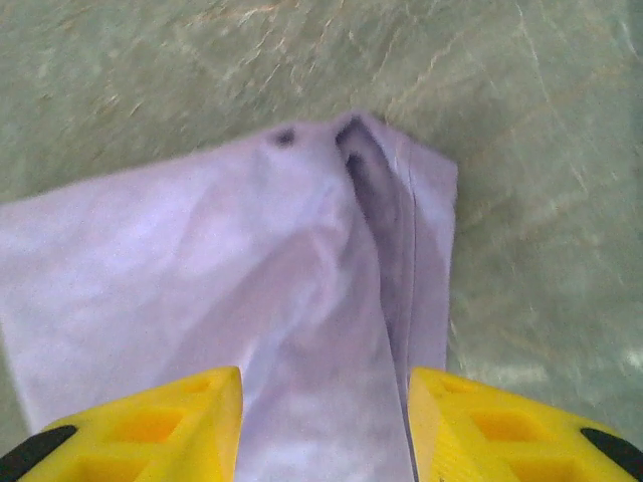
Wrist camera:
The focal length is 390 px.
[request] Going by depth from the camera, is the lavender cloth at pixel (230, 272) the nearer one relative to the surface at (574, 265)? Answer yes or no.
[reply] No
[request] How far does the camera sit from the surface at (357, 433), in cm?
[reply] 16.2 cm
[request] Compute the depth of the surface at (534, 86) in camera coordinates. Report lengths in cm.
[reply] 13.0 cm
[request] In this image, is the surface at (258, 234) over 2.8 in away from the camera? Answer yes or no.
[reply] Yes
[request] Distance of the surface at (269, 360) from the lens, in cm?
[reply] 16.5 cm
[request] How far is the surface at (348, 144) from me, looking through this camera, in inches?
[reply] 5.8 in
